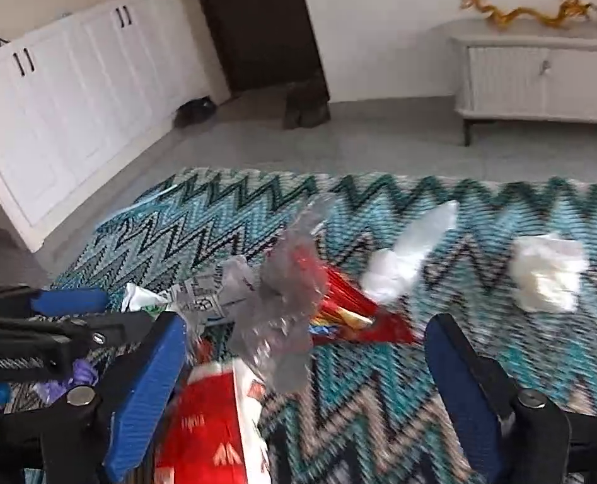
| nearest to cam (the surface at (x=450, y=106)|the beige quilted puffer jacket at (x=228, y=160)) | not visible |
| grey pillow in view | no |
